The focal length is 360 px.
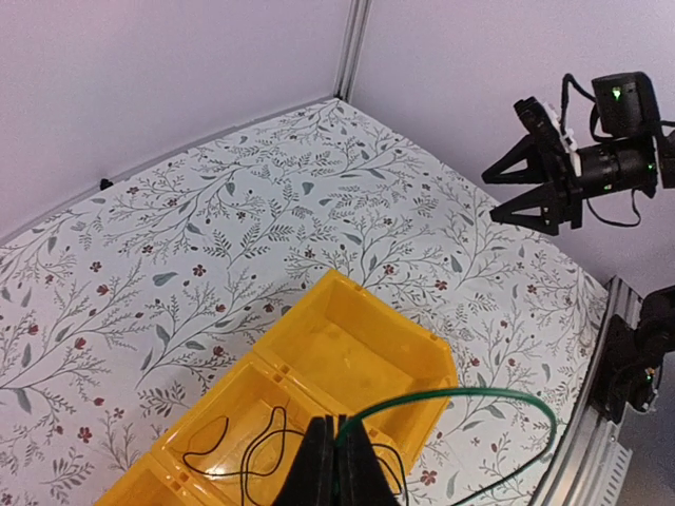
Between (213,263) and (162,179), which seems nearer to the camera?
(213,263)

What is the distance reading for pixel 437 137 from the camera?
2.355 ft

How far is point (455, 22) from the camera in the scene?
55.4 cm

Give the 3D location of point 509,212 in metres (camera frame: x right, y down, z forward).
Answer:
(0.186, -0.038, 0.349)

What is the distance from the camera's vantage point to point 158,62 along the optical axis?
448mm

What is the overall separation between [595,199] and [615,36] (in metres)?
0.293

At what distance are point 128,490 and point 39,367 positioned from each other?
0.208 m

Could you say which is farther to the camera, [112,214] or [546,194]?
[112,214]

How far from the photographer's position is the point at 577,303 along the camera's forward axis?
492mm

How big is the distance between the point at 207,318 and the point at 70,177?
33.2 centimetres

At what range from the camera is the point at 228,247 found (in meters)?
0.451

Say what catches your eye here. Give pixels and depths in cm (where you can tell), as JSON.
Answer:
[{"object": "yellow bin", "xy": [393, 315], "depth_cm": 33.7}, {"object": "thin green cable", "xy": [496, 394]}, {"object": "thin black cable", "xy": [242, 465]}]

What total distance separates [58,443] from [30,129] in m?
0.395

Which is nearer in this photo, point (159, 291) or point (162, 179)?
point (159, 291)

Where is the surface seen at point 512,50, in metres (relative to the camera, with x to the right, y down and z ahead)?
(0.311, -0.346, 0.512)

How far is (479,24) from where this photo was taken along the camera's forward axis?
52.6cm

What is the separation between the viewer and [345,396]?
0.349 meters

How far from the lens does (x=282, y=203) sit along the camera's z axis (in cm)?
51.9
